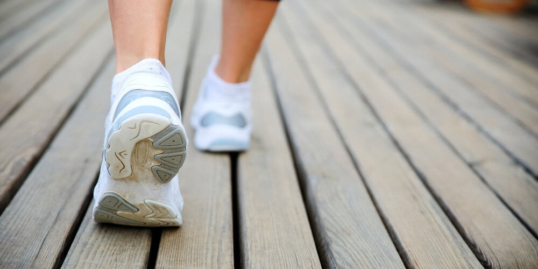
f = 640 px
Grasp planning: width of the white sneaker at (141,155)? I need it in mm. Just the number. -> 75
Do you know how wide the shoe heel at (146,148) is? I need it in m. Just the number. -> 0.076
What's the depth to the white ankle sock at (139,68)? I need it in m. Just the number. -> 0.619
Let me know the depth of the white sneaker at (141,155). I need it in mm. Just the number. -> 602
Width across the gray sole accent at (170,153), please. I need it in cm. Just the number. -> 3.2
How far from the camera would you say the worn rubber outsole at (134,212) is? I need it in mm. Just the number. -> 642
